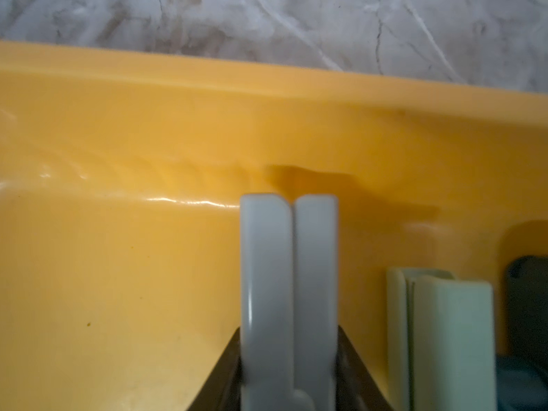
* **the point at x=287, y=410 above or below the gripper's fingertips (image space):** below
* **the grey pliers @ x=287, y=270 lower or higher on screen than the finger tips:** higher
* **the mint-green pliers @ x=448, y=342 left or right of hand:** right
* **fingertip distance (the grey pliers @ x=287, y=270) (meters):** 0.041
